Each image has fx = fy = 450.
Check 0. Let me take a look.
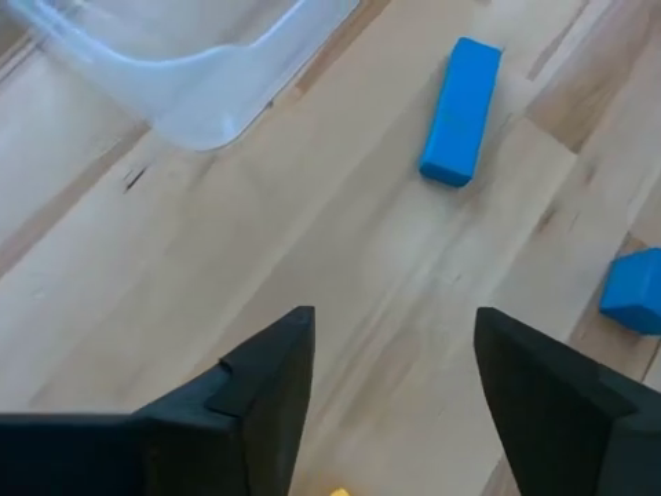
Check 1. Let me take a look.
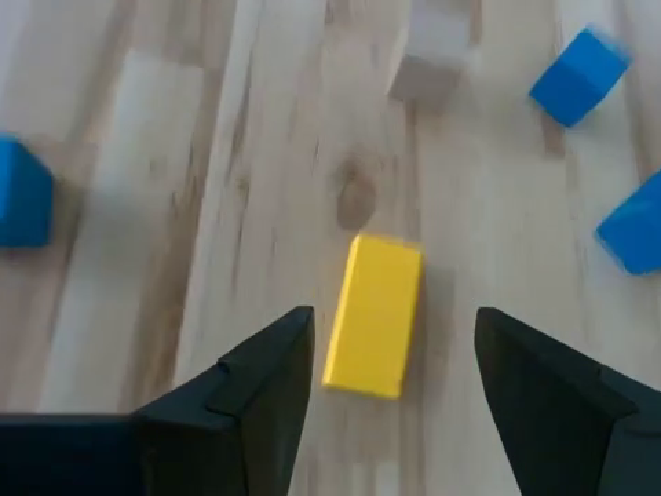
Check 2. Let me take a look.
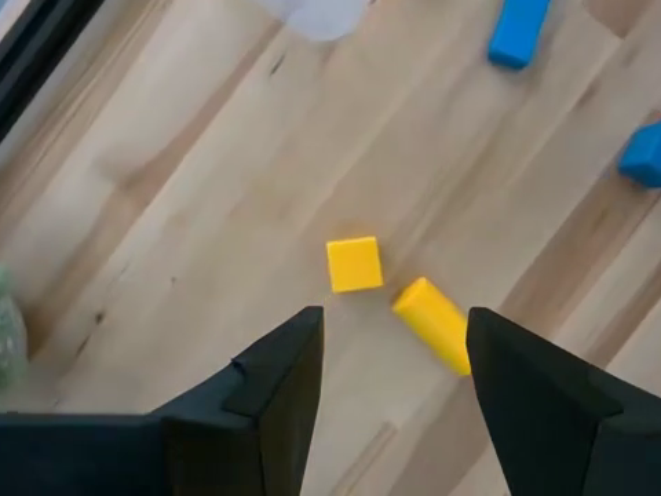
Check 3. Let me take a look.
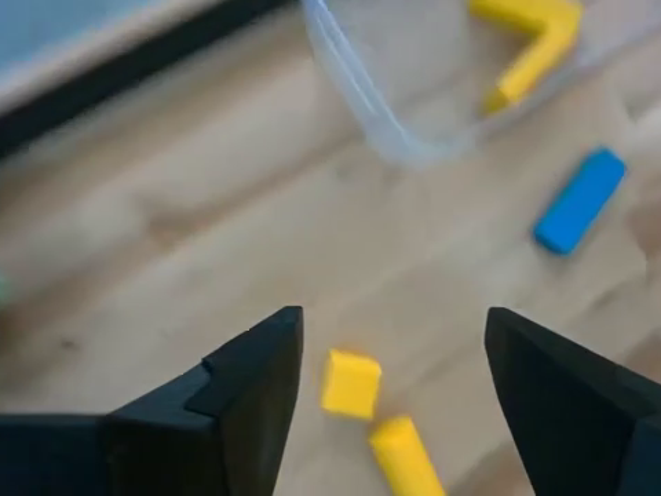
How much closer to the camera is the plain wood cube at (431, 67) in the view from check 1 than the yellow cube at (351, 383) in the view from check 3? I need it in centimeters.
5.9 cm.
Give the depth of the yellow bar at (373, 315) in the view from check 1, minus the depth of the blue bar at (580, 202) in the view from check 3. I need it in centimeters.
-12.6 cm.
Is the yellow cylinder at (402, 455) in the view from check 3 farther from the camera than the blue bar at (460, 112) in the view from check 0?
Yes.
